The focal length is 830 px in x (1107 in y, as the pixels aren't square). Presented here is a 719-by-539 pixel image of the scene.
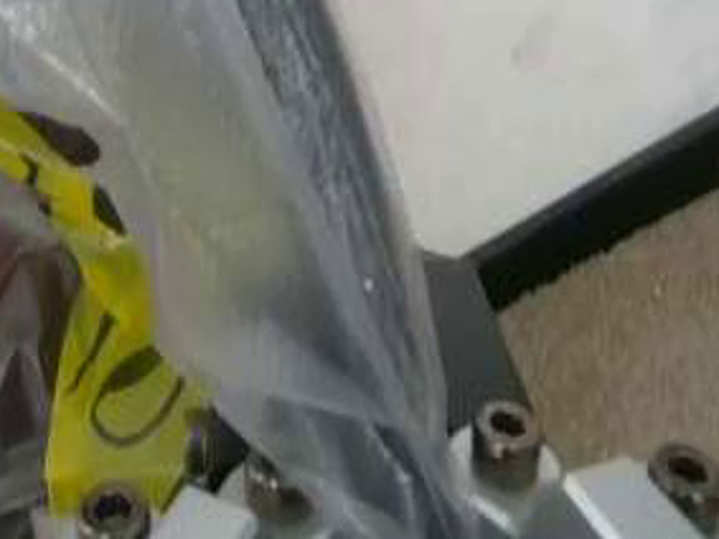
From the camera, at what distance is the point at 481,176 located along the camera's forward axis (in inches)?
22.21

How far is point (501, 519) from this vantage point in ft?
0.308

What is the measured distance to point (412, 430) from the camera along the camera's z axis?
0.093m

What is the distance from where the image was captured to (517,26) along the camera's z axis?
522 millimetres

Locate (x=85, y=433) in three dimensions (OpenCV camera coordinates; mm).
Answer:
(-43, 19, 125)

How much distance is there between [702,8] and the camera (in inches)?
22.60

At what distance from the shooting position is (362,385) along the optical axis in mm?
92

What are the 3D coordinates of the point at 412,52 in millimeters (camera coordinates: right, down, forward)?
(30, -97, 499)

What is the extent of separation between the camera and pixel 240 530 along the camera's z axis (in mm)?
80

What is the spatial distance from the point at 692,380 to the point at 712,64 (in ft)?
0.540

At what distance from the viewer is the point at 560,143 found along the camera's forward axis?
22.80 inches

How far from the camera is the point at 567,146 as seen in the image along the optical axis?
0.582 m

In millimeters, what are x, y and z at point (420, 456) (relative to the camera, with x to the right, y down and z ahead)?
(6, 15, 93)

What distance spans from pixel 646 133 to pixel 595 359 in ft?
0.410
